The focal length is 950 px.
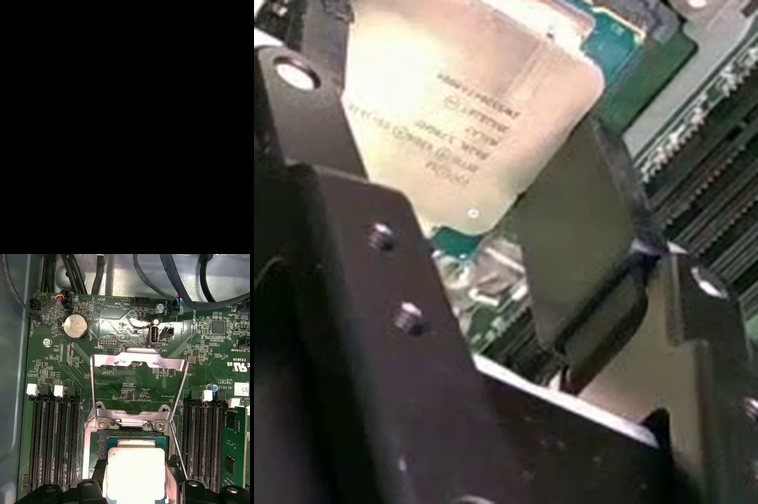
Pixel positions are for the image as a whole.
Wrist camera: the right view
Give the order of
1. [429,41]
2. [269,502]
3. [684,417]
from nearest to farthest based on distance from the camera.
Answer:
[269,502] → [684,417] → [429,41]

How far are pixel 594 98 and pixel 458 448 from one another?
9.3 cm

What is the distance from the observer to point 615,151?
0.487 ft

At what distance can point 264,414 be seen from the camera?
0.071 m

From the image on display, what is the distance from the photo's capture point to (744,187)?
7.36 inches

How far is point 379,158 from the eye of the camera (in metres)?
0.153

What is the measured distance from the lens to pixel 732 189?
0.187 m

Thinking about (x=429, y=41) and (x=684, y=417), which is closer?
(x=684, y=417)

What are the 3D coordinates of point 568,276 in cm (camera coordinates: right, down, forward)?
(0.9, 0.3, 14.2)

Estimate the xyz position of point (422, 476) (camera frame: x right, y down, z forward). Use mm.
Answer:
(-6, 15, 65)

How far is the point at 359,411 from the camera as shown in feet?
0.225

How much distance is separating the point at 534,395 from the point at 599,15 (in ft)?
0.266

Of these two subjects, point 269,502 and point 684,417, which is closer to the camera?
point 269,502

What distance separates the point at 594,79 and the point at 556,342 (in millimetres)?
42

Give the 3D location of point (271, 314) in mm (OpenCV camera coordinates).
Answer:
(-22, 6, 88)

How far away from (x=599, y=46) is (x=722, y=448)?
83 mm

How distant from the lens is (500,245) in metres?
0.190

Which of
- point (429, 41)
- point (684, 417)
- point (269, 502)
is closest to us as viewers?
point (269, 502)

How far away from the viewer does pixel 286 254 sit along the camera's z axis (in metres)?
0.085

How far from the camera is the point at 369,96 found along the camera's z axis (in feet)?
0.482
